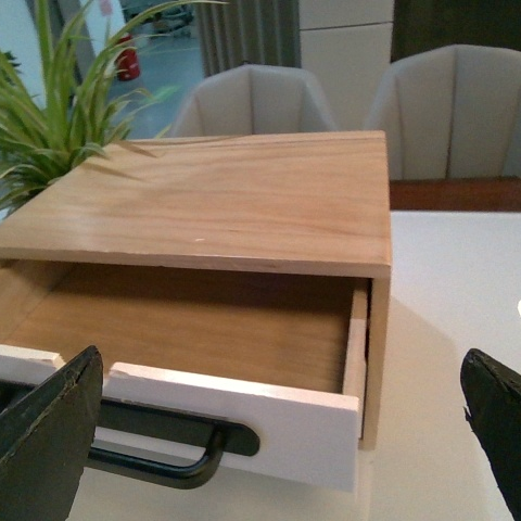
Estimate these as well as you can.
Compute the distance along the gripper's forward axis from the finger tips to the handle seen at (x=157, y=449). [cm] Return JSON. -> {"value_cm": 9.4}
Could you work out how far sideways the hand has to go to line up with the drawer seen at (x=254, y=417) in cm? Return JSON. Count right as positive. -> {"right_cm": -0.2}
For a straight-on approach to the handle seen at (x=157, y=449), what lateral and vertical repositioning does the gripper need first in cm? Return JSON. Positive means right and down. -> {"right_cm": -6.0, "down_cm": 15.7}
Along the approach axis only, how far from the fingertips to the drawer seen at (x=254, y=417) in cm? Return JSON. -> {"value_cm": 8.4}
